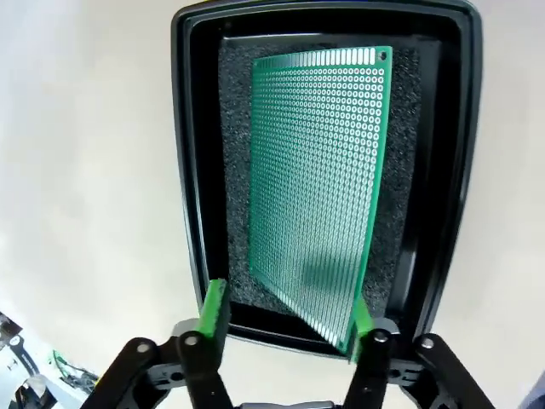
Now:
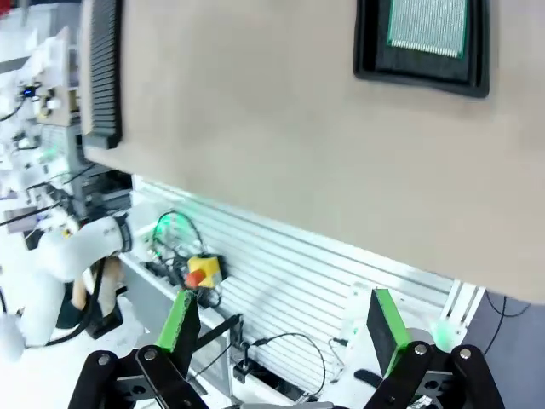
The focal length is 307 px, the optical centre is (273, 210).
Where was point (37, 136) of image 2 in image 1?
out of view
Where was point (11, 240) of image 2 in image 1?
out of view
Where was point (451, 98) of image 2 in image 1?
hidden
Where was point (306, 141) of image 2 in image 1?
hidden
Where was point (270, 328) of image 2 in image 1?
out of view
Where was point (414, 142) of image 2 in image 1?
[306, 374]
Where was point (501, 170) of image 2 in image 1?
hidden
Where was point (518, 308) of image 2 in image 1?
hidden
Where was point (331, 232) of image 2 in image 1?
out of view
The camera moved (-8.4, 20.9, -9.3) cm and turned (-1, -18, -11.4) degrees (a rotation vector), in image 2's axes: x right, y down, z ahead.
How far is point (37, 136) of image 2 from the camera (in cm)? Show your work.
In image 1: out of view, so can't triangulate
Depth by eye: about 271.0 cm
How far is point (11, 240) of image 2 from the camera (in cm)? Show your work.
In image 1: out of view, so can't triangulate
Depth by eye: about 323.2 cm
